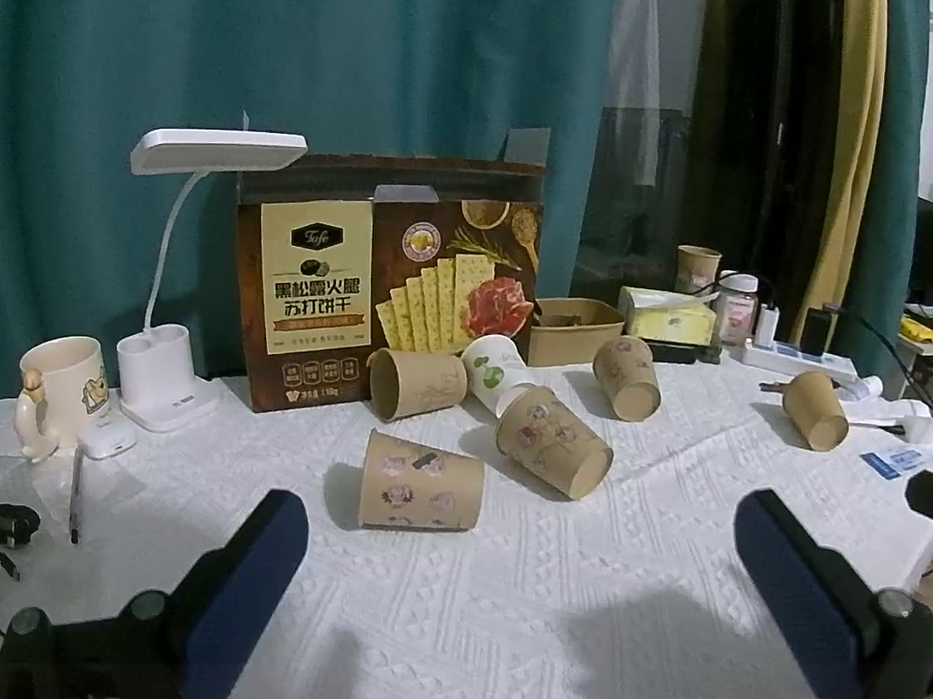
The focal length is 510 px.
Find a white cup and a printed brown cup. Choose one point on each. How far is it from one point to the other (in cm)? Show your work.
White cup: pixel (499, 376), depth ≈ 51.6 cm
Printed brown cup: pixel (540, 433), depth ≈ 41.8 cm
Offset across the image ≈ 5.6 cm
Depth offset = 51.6 − 41.8 = 9.8 cm
Distance = √(offset across the image² + depth offset²) = √(5.6² + 9.8²) = 11.3 cm
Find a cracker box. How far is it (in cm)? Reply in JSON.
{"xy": [351, 261], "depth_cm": 47.9}
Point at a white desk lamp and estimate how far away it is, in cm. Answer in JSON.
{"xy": [166, 396], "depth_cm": 44.1}
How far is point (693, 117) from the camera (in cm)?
131.1
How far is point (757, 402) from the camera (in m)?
0.614
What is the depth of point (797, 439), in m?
0.530
